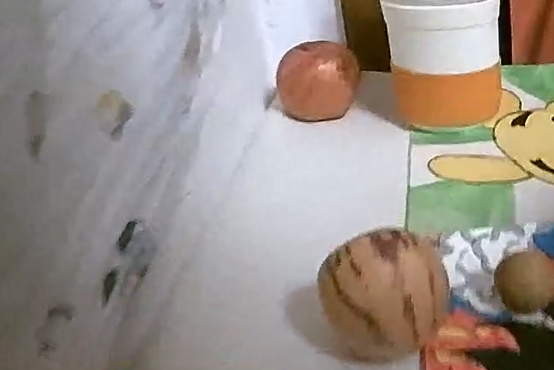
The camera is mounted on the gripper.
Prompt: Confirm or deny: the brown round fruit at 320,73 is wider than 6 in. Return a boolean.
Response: false

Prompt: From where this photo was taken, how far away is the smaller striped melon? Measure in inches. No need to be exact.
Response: 9

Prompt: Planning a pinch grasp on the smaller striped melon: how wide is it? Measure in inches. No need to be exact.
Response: 2

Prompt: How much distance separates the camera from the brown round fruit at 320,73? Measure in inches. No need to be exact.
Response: 17

